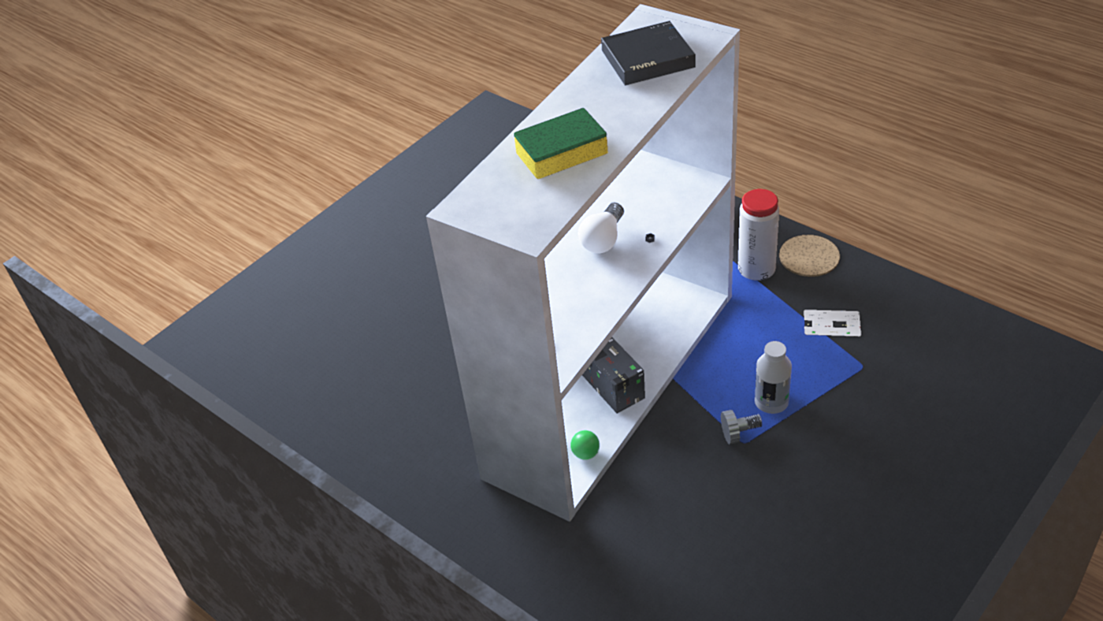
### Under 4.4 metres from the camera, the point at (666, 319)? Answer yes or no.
Yes

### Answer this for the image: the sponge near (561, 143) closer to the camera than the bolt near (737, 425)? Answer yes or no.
Yes

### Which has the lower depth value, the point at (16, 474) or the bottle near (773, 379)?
The bottle near (773, 379)

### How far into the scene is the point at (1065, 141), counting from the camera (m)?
Approximately 3.14 metres

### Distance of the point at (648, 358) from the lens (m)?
Approximately 1.87 metres

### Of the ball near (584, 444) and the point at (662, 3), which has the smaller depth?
The ball near (584, 444)

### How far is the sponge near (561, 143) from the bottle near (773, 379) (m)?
Approximately 0.53 metres

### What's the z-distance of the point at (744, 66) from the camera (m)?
Approximately 3.50 metres

